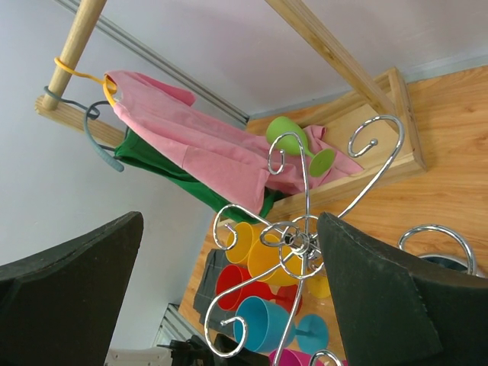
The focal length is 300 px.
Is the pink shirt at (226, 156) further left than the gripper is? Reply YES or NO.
YES

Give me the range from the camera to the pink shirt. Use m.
0.576

